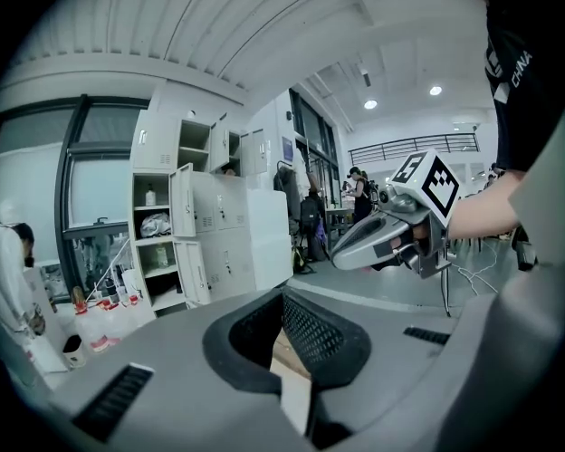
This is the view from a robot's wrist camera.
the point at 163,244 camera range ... 0.9 meters
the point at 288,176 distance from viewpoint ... 1.9 meters
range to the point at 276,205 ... 1.5 meters
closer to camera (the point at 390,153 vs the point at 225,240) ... the point at 225,240
